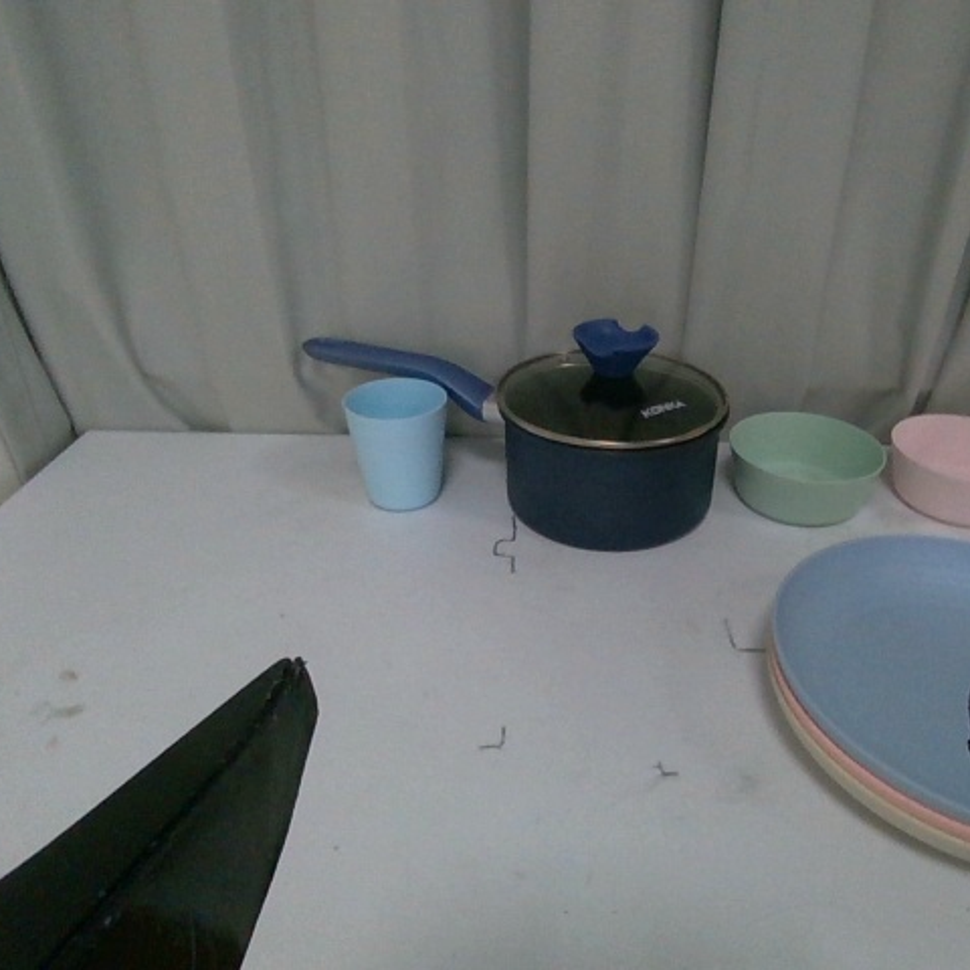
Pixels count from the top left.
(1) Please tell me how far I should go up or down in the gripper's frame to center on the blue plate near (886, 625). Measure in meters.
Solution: Down 0.244 m
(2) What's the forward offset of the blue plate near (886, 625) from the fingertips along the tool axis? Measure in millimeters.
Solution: 308 mm
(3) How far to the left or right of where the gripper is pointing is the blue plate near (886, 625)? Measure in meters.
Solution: Right 0.196 m
